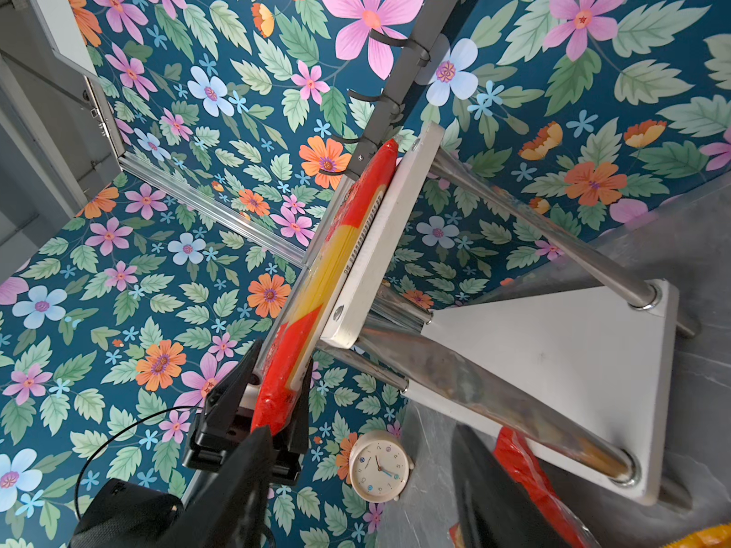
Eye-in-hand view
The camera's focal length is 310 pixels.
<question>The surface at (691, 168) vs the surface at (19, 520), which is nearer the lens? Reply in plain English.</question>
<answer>Between the surface at (691, 168) and the surface at (19, 520), the one that comes first in depth is the surface at (691, 168).</answer>
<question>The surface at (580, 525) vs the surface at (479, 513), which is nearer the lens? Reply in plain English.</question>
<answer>Between the surface at (580, 525) and the surface at (479, 513), the one that comes first in depth is the surface at (479, 513).</answer>
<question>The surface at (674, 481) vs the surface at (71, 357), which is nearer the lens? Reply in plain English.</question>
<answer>Between the surface at (674, 481) and the surface at (71, 357), the one that comes first in depth is the surface at (674, 481).</answer>
